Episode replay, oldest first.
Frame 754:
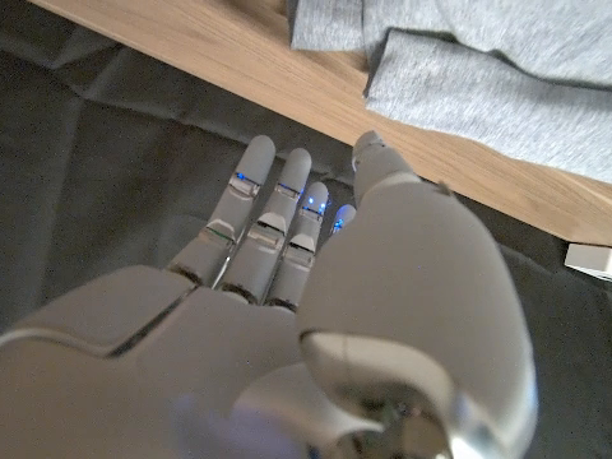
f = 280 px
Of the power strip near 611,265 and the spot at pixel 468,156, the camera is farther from the power strip near 611,265.
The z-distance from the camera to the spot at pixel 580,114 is 16 centimetres.
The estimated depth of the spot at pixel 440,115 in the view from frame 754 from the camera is 18 centimetres.
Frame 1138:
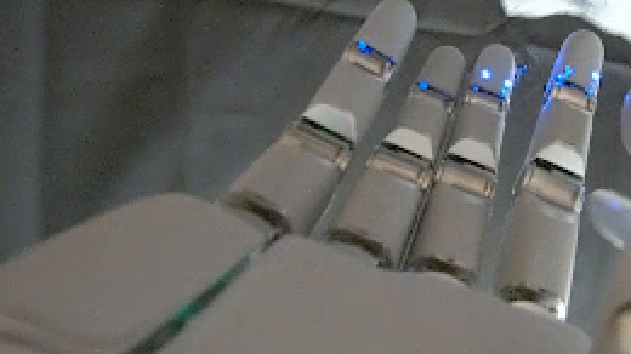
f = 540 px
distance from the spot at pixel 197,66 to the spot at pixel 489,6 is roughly 30 centimetres
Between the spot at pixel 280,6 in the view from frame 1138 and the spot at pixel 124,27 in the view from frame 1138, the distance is 12 centimetres.
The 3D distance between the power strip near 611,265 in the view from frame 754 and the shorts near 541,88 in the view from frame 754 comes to 58 centimetres.
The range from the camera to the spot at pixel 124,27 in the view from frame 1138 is 50 centimetres.
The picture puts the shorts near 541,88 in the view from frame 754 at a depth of 16 centimetres.
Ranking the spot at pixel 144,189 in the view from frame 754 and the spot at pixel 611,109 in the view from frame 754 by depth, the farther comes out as the spot at pixel 144,189 in the view from frame 754.
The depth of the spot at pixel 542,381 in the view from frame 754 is 56 centimetres.
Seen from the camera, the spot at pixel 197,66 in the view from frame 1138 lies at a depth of 52 centimetres.
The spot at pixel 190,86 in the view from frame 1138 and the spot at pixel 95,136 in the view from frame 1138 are 8 centimetres apart.
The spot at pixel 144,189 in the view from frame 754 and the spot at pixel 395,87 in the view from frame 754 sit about 28 centimetres from each other.
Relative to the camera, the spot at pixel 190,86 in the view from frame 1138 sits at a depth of 51 centimetres.
